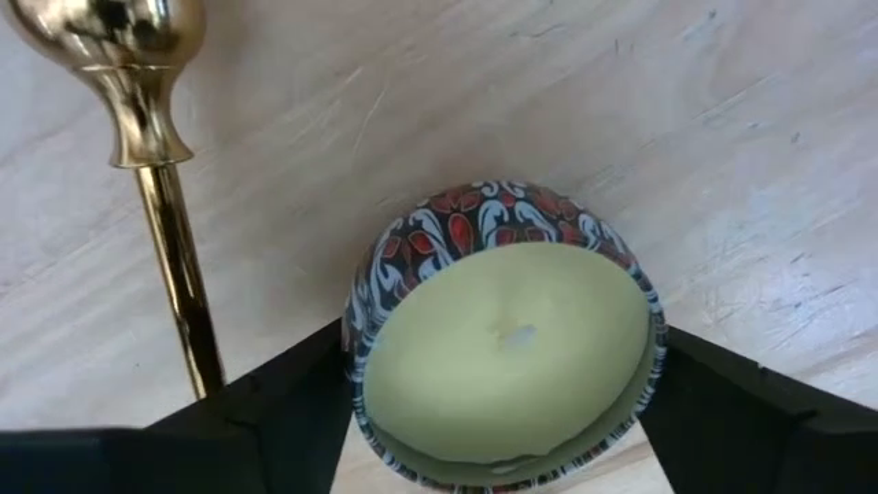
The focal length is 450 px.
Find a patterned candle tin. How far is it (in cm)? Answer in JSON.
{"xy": [486, 214], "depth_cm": 7.5}
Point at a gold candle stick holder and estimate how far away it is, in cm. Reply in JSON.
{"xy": [124, 41], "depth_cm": 6.0}
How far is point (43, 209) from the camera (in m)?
0.091
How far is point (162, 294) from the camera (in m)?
0.103
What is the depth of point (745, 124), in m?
0.100
